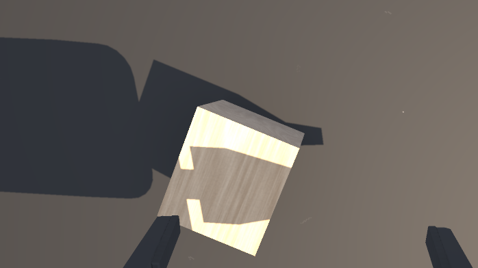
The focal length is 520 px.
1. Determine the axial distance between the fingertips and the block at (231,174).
Approximately 1.0 inches.
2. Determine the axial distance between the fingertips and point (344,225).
Approximately 2.3 inches.
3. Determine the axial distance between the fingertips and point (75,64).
Approximately 3.3 inches.
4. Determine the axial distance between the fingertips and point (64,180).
Approximately 2.7 inches.
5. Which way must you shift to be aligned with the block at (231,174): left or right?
Left.
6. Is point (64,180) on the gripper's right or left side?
Left.
